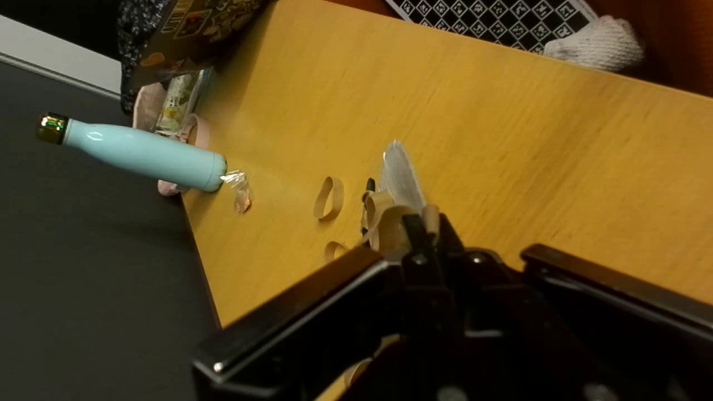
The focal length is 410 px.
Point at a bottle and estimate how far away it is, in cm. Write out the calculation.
Pixel: (142, 152)
Opposite edges: (125, 169), (137, 129)
Span in the image = √((137 − 125)² + (169 − 129)²) = 42 px
Real span ≈ 6.3 cm
Depth = focal length × real span ÷ span in the image = 410 × 6.3 ÷ 42 = 61.5 cm
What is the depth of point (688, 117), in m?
0.213
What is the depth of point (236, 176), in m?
0.656
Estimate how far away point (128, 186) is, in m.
0.848
